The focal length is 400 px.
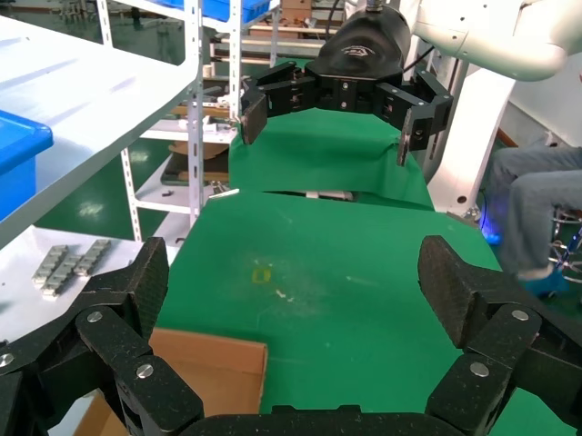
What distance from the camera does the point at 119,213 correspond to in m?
2.12

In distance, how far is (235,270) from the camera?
0.70 metres

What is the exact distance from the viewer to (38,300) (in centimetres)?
74.5

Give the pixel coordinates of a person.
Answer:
(569, 190)

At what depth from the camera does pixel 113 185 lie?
2341 mm

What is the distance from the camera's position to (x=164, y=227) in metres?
1.97

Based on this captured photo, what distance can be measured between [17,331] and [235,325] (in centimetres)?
42.0

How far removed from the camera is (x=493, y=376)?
8.3cm

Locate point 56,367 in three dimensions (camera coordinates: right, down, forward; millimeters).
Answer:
(-55, 35, 88)

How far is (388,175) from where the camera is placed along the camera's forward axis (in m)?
1.36

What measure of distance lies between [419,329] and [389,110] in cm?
43.6

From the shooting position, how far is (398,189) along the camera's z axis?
1.37 meters

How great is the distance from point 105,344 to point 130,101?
21.44 inches

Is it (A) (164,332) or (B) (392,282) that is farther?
(B) (392,282)

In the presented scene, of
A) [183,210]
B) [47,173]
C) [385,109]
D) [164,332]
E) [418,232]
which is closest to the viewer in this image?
[385,109]

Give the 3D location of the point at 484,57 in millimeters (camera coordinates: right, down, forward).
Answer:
(272, -227, 577)

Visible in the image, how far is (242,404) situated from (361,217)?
513 mm

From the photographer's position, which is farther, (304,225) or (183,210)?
(183,210)
